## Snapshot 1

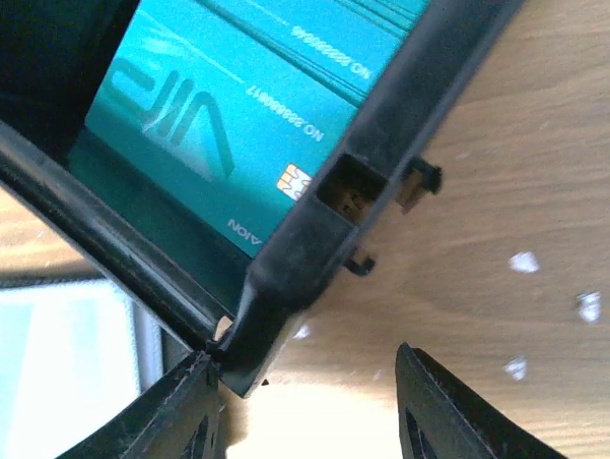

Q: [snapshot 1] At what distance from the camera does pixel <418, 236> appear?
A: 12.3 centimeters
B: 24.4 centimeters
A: A
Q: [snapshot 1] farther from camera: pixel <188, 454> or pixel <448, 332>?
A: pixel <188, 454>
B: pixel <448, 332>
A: B
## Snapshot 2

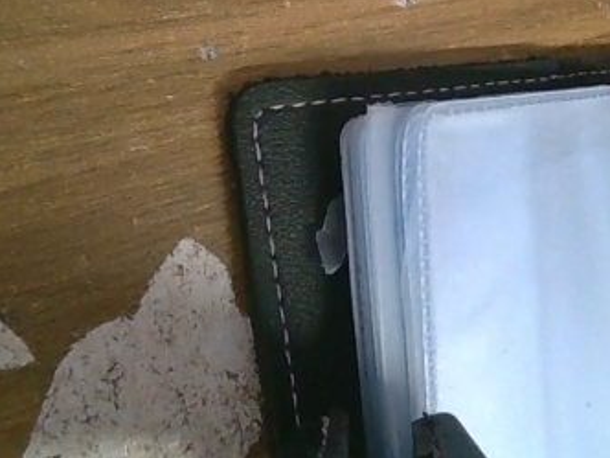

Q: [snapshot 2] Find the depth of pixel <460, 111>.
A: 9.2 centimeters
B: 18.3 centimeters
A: A
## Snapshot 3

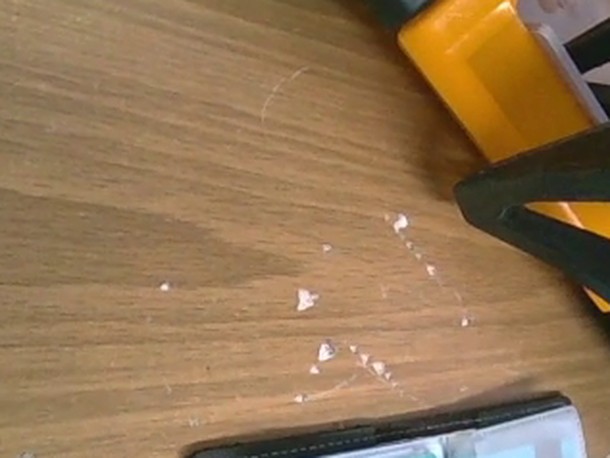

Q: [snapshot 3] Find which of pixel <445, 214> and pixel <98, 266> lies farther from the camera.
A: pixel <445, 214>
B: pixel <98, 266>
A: A
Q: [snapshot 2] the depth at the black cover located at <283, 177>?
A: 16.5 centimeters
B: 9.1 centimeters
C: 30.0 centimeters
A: B
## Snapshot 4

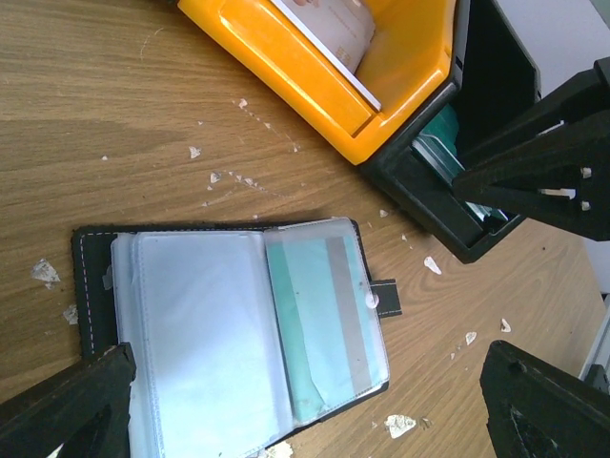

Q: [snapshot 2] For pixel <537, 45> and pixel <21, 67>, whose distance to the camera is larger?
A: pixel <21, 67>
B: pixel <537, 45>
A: B
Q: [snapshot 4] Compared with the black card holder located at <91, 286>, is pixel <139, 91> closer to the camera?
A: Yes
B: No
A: B
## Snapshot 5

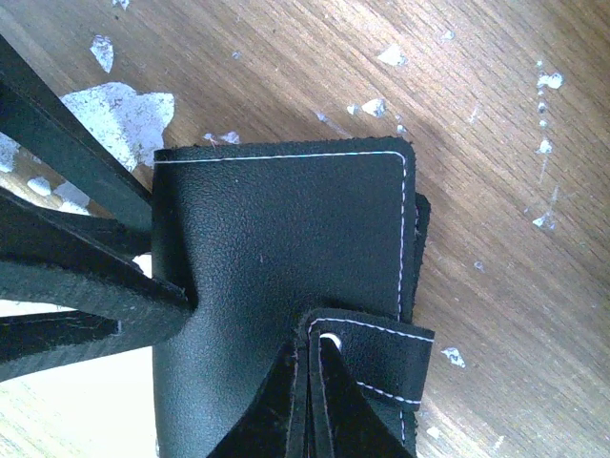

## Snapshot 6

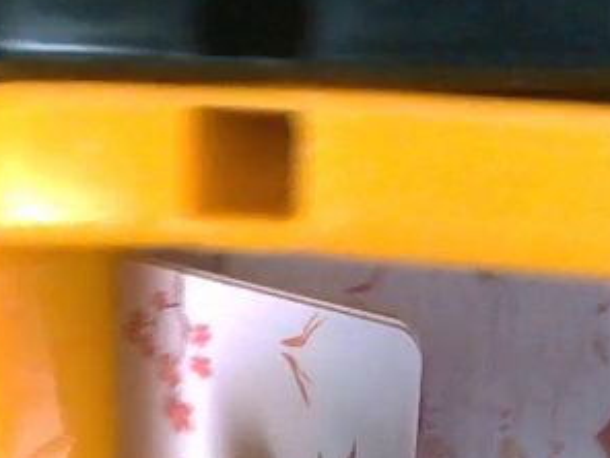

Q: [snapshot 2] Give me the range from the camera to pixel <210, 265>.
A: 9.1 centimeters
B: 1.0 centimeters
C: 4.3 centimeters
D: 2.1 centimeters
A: A
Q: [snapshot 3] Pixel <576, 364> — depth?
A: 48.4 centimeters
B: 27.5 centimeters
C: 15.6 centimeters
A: B
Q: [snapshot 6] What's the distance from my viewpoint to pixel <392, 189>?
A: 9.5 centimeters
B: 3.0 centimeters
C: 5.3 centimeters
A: C
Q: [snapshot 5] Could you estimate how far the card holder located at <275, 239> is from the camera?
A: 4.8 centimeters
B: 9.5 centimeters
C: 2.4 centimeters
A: B
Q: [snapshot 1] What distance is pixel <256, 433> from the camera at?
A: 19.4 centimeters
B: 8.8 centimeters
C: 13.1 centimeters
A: C
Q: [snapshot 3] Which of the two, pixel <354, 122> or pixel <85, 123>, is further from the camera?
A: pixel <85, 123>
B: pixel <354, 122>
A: B
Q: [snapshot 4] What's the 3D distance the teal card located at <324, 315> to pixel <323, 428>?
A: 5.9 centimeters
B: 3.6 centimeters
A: A
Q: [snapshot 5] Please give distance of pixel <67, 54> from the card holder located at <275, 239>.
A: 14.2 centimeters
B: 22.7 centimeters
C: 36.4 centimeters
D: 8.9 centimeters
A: D
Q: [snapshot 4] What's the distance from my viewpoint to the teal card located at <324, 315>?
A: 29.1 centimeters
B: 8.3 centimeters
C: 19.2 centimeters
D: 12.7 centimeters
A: C
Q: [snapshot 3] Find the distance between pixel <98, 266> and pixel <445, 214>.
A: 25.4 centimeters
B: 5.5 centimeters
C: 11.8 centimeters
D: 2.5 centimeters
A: C
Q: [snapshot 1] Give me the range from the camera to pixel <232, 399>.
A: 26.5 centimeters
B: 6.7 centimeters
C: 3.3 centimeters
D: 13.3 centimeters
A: D
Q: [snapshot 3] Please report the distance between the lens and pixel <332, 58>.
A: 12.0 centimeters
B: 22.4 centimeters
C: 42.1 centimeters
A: B
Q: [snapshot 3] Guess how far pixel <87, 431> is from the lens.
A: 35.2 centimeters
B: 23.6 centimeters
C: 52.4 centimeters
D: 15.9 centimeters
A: D
